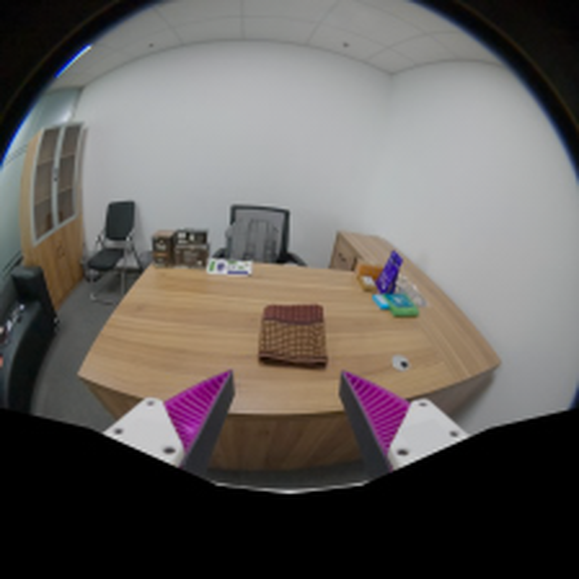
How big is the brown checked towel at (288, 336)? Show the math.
Actual size ≈ 17.1 cm
Edges: (262, 336), (324, 336)
Apparent size = 324 - 262 = 62 px
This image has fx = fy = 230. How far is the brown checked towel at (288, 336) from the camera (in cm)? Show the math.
Distance = focal length · actual size / apparent size = 230 · 17.1 / 62 = 63.4 cm
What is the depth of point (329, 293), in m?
0.915
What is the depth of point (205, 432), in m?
0.086
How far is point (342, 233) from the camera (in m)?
1.736
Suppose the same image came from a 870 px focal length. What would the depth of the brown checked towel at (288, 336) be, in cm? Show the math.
Distance = focal length · actual size / apparent size = 870 · 17.1 / 62 = 240.0 cm
